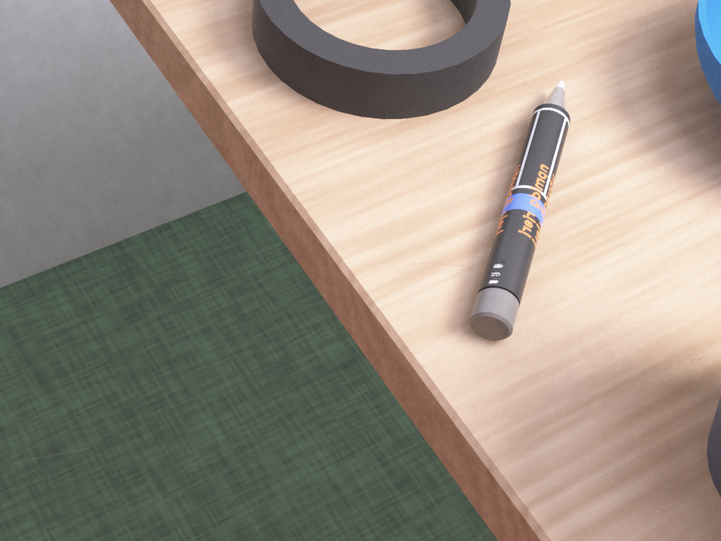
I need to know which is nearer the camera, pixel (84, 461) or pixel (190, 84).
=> Pixel (190, 84) sits closer.
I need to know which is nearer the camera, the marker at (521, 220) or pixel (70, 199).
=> The marker at (521, 220) sits closer.
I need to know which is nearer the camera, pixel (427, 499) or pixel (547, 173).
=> Pixel (547, 173) sits closer.
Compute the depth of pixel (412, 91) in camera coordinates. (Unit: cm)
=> Looks like 49.8 centimetres.
